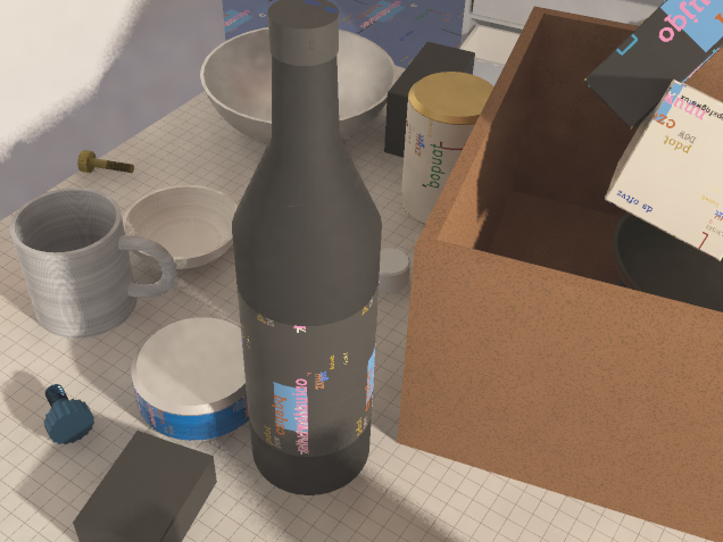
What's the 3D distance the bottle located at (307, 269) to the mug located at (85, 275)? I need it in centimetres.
24.3 cm.
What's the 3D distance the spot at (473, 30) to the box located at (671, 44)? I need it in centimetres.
168.1 cm.
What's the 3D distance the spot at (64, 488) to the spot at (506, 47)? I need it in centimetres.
179.4 cm.
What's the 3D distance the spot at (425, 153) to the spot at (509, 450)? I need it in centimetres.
25.5 cm.
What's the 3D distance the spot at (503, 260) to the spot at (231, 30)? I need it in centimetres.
241.5 cm.
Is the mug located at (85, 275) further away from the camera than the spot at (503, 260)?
Yes.
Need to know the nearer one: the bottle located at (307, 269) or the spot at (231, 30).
The bottle located at (307, 269).
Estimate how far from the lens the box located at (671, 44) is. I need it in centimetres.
49.3 cm.
